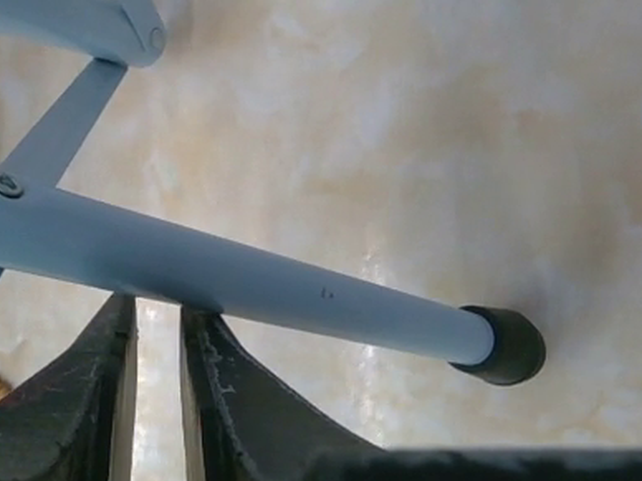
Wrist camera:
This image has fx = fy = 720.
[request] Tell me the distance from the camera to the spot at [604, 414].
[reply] 205 mm.
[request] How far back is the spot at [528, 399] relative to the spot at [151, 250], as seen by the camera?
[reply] 86 mm.
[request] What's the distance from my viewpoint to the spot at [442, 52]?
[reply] 214 mm.
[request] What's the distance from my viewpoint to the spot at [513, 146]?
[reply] 209 mm.
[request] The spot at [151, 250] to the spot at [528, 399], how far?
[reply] 128 mm.
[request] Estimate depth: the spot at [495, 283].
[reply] 213 mm.
